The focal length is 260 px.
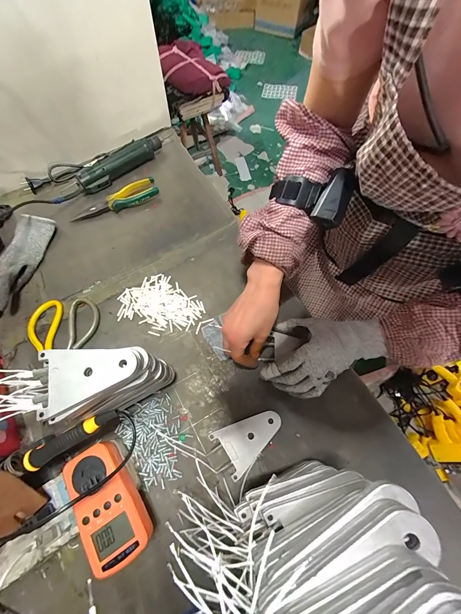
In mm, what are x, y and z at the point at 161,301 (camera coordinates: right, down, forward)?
(-126, -11, 457)

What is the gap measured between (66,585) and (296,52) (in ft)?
9.077

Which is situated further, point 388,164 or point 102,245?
point 102,245

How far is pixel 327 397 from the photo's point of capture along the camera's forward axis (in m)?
0.413

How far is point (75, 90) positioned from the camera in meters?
0.481

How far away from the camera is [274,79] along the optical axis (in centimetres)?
182.5

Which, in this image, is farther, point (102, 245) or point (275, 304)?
point (102, 245)

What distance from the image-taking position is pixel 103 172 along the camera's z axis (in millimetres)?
546

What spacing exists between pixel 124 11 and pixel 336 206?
33.90 inches

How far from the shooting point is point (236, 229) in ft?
1.704

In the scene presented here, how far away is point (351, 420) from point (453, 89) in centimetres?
38.4

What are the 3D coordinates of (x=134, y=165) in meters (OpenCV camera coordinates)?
(-0.225, -0.326, 0.578)

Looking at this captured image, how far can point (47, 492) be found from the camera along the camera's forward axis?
0.322m

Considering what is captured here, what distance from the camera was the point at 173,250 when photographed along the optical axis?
50.6 centimetres

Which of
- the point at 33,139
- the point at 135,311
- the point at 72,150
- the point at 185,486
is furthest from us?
the point at 72,150

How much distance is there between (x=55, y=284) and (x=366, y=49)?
1.809ft

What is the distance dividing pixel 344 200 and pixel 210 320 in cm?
26.4

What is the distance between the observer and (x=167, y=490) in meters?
0.353

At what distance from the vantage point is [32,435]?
0.378 metres

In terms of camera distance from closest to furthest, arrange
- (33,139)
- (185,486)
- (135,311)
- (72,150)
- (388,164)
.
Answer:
1. (388,164)
2. (185,486)
3. (135,311)
4. (33,139)
5. (72,150)

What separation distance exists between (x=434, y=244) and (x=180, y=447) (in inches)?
17.95

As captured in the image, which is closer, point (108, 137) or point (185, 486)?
point (185, 486)

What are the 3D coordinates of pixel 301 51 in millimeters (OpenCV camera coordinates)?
(484, -1787, 1840)
